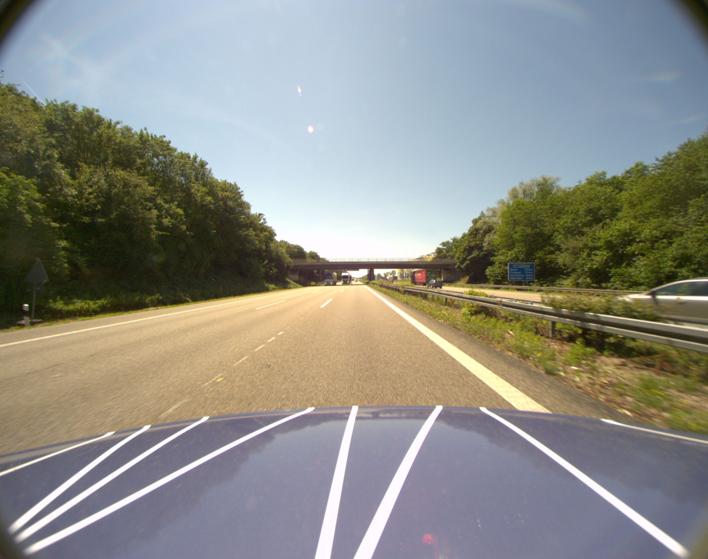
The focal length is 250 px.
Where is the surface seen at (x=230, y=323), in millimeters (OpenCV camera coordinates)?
(-5188, 1705, 10343)

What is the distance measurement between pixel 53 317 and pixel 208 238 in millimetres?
16819

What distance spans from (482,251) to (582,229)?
2702cm

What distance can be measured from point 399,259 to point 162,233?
198 feet

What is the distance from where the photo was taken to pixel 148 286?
788 inches

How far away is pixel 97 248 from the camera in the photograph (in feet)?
55.7

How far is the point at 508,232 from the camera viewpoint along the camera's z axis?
47041 mm

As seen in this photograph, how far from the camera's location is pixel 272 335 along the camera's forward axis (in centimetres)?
768

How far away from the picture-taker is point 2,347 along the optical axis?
23.6ft

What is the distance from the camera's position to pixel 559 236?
1460 inches

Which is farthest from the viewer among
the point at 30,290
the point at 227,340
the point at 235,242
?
the point at 235,242

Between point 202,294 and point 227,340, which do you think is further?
point 202,294

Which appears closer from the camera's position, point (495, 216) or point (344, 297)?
point (344, 297)

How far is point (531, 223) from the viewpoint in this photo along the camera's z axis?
1667 inches

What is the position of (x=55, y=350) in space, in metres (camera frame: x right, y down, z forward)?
(-8.02, 1.83, 6.66)

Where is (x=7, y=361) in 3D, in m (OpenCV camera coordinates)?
(-8.07, 1.84, 5.76)

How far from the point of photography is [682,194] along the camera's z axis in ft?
75.1

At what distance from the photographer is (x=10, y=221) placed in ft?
39.8

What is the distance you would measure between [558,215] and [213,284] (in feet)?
159

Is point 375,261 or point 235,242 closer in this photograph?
point 235,242

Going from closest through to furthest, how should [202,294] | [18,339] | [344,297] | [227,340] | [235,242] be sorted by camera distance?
[227,340], [18,339], [344,297], [202,294], [235,242]

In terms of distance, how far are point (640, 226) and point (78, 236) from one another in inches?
1852

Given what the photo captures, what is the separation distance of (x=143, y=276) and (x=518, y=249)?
51195 millimetres
